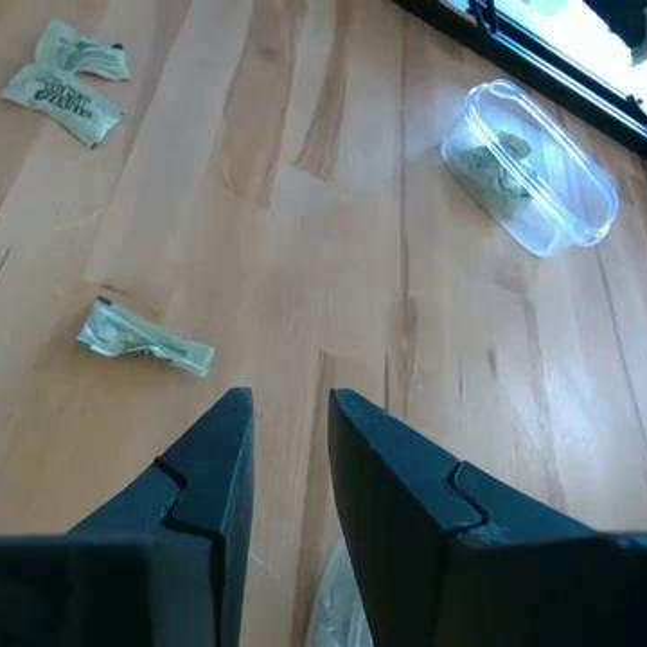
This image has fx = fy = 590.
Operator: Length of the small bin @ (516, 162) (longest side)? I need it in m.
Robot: 0.139 metres
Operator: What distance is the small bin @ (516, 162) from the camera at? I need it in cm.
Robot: 43.2 centimetres
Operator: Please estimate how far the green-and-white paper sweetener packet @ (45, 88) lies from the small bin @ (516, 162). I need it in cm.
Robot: 32.9 centimetres
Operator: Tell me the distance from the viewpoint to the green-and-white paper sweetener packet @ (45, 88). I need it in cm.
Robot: 31.3 centimetres
